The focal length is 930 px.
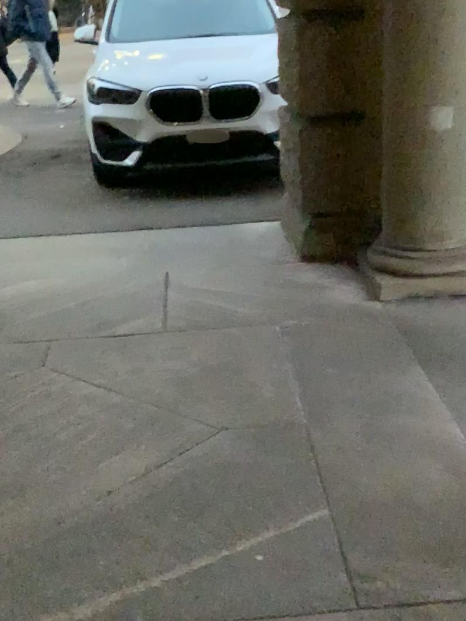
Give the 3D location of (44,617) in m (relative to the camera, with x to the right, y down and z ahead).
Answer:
(-0.46, 0.74, 2.27)

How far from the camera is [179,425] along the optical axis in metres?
3.21

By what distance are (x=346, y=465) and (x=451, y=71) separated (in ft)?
6.67

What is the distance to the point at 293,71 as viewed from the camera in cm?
473

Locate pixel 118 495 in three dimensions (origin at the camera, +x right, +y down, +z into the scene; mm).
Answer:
(-341, 551, 2792)

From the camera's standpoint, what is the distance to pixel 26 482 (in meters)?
2.89

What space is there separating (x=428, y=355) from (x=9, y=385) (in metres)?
1.64

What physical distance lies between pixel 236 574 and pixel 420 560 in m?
0.48

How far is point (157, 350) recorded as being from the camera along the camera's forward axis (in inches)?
151

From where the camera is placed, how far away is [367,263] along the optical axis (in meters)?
4.56

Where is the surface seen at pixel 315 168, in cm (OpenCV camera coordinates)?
(43, -75, 488)

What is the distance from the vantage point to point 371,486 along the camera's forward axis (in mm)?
2760

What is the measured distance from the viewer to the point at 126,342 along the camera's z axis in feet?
12.9

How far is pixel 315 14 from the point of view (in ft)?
15.1

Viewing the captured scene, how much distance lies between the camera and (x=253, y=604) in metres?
2.28
